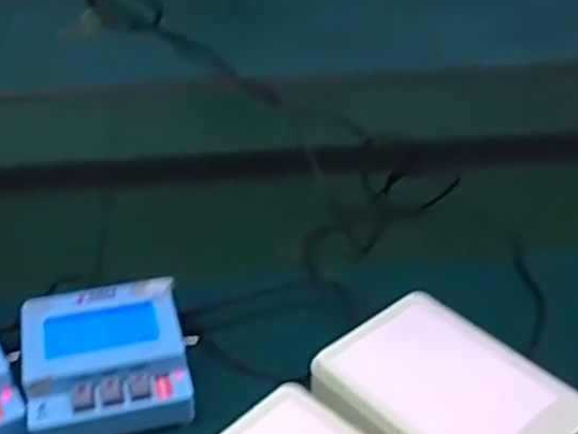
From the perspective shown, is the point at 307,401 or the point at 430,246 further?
the point at 430,246

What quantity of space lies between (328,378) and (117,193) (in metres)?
0.42

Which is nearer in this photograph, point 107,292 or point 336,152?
point 107,292

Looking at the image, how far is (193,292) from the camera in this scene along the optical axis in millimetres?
697

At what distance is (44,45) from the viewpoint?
1.05 m

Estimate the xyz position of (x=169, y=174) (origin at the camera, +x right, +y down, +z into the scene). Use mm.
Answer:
(-130, -46, 787)

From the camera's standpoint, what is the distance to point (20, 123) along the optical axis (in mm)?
1021

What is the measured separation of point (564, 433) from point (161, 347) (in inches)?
9.61

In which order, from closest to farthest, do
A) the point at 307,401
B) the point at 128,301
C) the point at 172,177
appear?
1. the point at 307,401
2. the point at 128,301
3. the point at 172,177

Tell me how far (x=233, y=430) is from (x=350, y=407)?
0.07 meters

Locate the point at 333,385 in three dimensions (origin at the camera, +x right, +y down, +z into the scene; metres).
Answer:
(0.027, 0.101, 0.430)

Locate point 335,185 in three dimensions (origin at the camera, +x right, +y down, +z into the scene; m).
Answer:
(0.043, -0.029, 0.676)

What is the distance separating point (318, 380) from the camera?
0.44 meters

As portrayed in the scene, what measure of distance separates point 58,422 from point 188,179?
37.8 centimetres

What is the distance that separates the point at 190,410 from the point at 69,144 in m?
0.68

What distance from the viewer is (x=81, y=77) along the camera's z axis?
3.408ft

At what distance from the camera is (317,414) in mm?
407

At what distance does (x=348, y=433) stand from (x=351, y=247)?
0.793 ft

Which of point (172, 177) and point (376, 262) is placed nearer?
point (376, 262)

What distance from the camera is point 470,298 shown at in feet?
1.96

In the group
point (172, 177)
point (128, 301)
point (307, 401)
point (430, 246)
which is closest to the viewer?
point (307, 401)

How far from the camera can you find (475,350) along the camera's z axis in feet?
1.50

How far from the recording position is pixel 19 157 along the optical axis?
1.02 m
